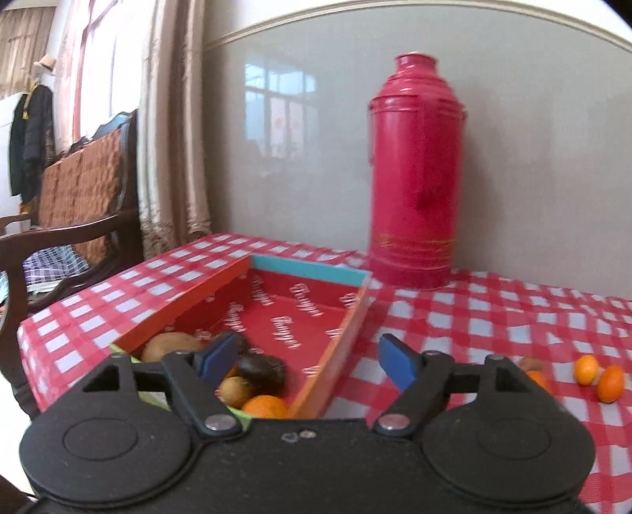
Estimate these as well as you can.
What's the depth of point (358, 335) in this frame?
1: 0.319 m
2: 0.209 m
1
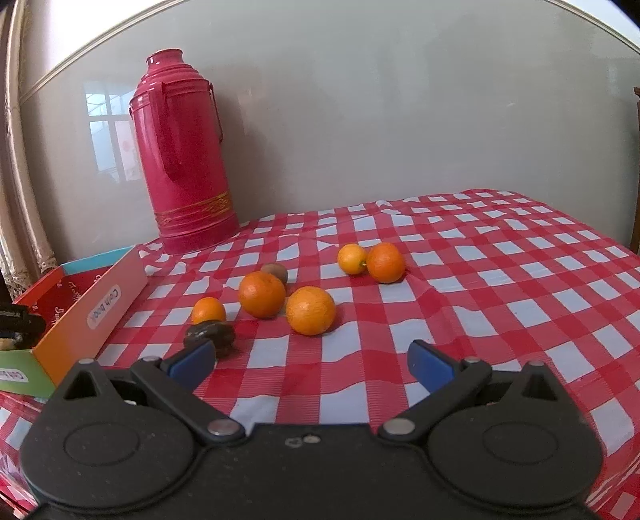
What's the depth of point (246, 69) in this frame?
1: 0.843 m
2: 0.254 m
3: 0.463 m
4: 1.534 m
3
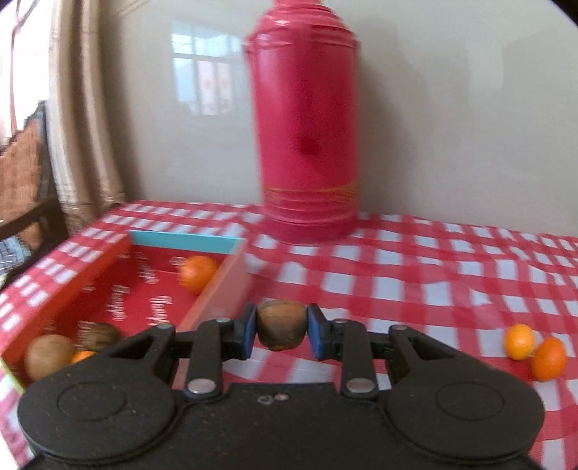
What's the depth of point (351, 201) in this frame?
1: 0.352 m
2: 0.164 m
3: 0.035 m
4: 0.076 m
1
